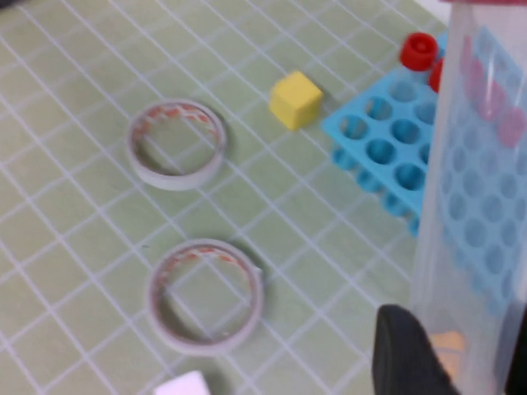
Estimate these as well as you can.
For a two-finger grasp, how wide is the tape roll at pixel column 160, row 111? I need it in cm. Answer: 8.9 centimeters
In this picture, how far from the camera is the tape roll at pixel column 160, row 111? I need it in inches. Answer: 18.8 inches
